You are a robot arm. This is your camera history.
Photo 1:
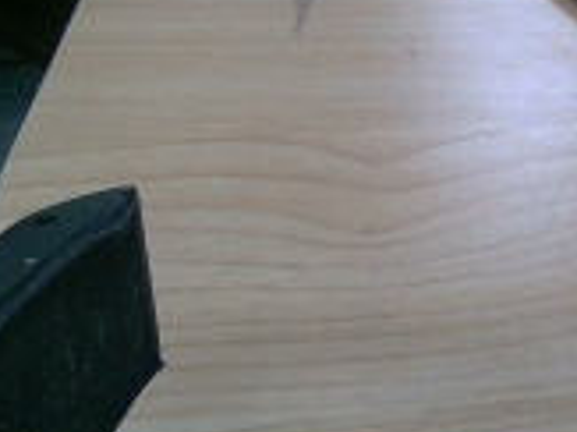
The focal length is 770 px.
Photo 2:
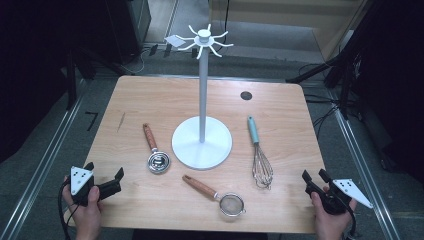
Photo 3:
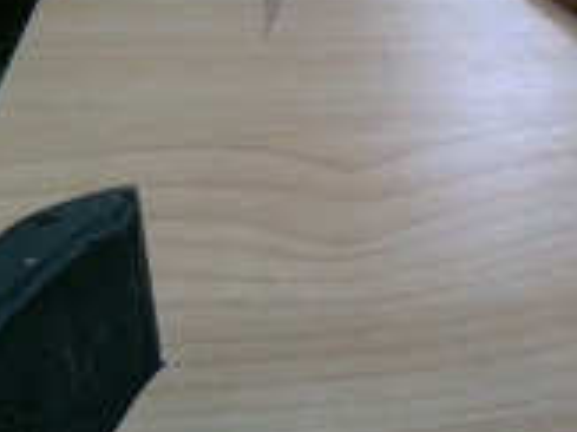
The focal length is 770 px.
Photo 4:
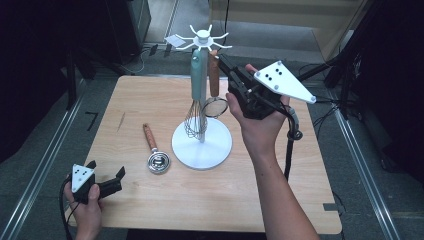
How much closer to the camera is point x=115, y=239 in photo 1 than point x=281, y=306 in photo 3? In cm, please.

7.6cm

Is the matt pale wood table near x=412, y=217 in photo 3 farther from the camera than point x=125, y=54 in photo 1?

no

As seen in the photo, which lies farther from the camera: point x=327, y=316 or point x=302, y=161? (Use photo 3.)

point x=302, y=161

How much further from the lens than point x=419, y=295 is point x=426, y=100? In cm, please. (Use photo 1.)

5.1cm

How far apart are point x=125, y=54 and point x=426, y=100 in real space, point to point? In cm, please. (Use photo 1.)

9.2cm

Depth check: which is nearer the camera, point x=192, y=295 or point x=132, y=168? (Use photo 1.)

point x=192, y=295

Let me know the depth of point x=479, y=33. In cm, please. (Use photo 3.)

23.1cm

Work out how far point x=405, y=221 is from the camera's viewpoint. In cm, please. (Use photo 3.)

17.5cm

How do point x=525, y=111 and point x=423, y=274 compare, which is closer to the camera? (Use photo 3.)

point x=423, y=274

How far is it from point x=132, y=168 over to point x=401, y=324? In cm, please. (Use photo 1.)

8.3cm

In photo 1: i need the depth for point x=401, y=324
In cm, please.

15.6cm

